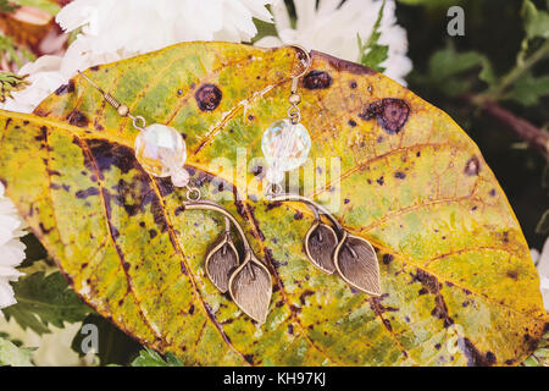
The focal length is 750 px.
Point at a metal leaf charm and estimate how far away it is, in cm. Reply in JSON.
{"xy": [251, 288], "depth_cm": 15.0}
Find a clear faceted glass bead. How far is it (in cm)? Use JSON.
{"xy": [286, 146], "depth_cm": 14.5}
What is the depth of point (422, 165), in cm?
15.0
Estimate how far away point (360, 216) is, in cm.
15.1
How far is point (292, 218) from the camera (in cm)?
15.2
